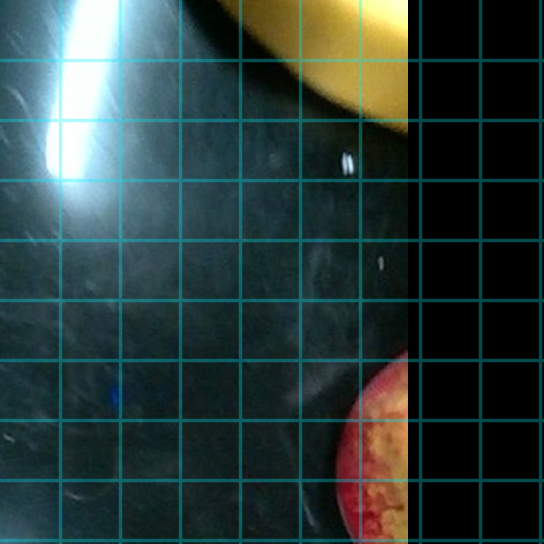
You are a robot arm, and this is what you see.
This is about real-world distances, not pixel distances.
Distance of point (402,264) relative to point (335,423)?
0.047 meters
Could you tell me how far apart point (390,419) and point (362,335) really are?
0.049 meters
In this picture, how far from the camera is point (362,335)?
0.212 meters
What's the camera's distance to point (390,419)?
0.166 meters
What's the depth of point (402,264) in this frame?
0.217 meters
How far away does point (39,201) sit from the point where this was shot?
0.206 meters
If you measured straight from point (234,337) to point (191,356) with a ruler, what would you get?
0.012 meters
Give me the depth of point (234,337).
0.208 meters
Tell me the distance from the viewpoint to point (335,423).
0.208 meters
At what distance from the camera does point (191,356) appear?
0.206 meters
